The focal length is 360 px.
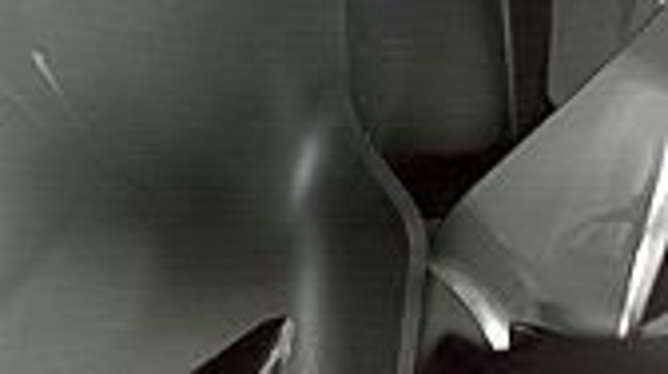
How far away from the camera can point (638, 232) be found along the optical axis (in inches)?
4.66

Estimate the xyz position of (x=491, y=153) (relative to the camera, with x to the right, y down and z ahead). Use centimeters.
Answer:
(13.3, -3.6, 29.3)

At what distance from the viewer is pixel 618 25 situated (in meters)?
0.323

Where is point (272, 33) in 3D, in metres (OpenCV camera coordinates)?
(-0.024, -0.069, 0.150)

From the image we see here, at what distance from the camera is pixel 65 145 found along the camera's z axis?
0.115 meters

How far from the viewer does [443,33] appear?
0.248 m

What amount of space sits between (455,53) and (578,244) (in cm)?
17.7

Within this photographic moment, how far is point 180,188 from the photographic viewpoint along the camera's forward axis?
13.8 cm

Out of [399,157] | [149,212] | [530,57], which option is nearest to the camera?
[149,212]

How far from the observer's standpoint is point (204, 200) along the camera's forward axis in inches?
5.66

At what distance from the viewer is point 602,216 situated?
124 mm

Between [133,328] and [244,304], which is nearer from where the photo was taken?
[133,328]

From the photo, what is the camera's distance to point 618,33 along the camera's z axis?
323 mm

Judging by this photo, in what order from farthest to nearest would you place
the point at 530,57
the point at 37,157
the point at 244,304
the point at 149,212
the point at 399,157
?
the point at 530,57 → the point at 399,157 → the point at 244,304 → the point at 149,212 → the point at 37,157

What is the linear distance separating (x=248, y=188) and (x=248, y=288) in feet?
0.147

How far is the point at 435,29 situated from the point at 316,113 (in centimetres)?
13.3

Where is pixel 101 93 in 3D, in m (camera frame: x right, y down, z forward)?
(-0.077, -0.035, 0.119)

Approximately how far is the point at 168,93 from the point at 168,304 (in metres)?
0.081

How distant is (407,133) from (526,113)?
0.406 feet

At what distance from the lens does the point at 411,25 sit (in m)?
0.231

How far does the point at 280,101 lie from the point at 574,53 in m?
0.271

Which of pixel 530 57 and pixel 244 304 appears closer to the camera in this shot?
pixel 244 304

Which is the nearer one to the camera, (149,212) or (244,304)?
(149,212)
